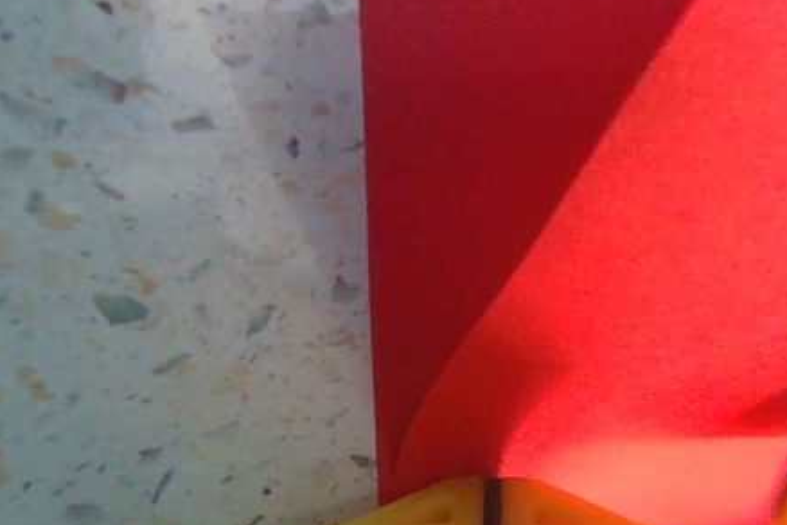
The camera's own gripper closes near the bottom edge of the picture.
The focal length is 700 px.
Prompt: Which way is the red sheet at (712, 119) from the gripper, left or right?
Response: right

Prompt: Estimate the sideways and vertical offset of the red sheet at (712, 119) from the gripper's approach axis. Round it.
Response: right by 3cm; up by 5cm

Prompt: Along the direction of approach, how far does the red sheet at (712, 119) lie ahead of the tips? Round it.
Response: 2cm

